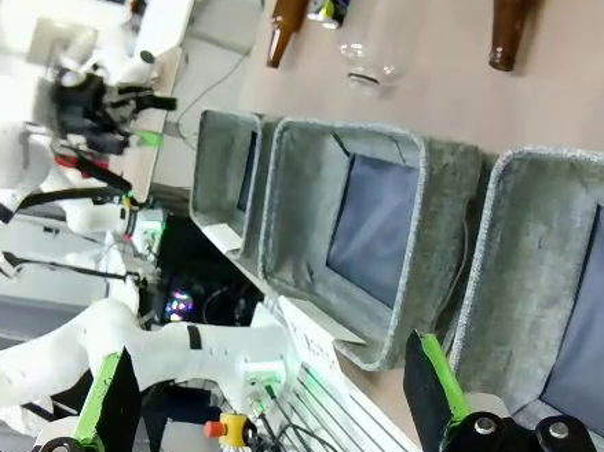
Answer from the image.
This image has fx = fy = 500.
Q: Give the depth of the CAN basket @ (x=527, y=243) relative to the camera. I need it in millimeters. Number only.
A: 362
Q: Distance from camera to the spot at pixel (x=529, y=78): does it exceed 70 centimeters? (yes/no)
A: no
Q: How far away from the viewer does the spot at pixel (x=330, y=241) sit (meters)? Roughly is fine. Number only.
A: 0.68
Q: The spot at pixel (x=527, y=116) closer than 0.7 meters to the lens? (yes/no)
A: yes
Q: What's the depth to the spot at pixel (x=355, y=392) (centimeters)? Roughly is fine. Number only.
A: 57
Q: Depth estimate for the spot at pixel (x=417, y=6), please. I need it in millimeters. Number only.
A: 593
